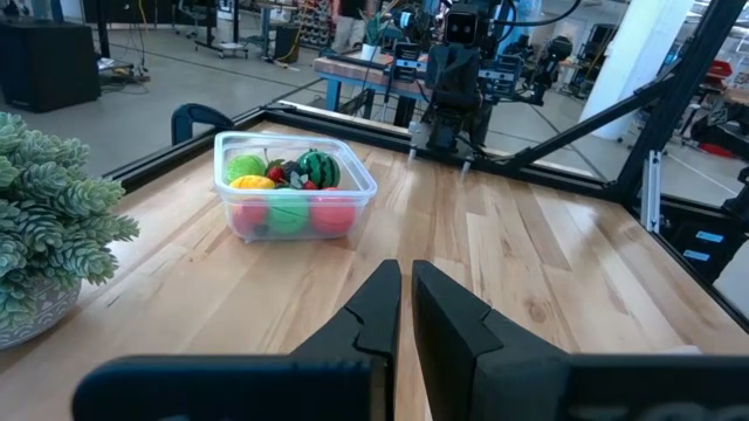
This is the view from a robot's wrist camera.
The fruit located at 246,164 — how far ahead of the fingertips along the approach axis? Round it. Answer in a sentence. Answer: In the gripper's forward direction, the gap from the tips to the fruit located at 246,164 measures 35 centimeters.
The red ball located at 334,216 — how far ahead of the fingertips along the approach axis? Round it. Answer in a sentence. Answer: In the gripper's forward direction, the gap from the tips to the red ball located at 334,216 measures 28 centimeters.
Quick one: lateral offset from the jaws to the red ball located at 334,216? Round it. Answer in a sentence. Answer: To line the gripper up with the red ball located at 334,216, it needs to move 6 centimeters left.
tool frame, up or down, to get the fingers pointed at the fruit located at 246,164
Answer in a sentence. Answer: In the tool frame, the vertical direction toward the fruit located at 246,164 is down.
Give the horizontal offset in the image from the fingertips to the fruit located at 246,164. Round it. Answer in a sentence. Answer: Compared with the fingertips, the fruit located at 246,164 sits off to the side by 17 centimeters left.
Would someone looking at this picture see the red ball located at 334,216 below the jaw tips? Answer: No.
